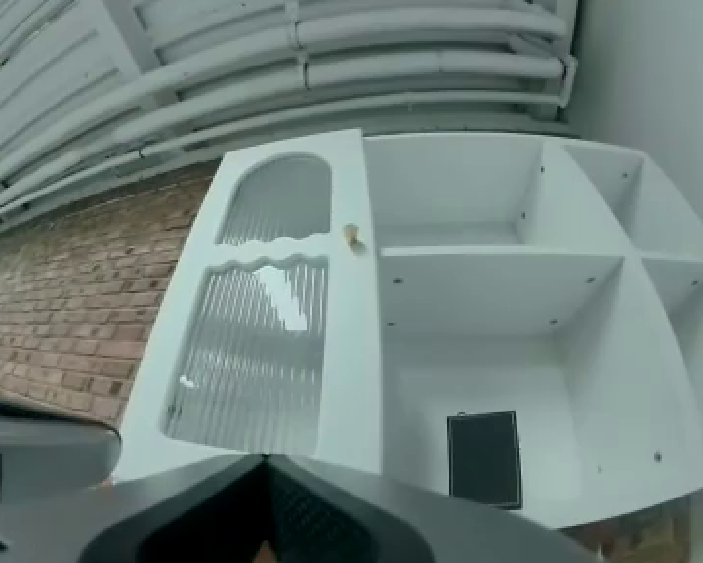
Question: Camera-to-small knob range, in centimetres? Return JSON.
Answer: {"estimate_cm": 38.8}

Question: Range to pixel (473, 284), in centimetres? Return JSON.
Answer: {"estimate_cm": 45.1}

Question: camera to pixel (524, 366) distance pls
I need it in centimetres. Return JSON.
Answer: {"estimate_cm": 53.8}

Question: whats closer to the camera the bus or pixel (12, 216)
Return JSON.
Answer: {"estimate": null}

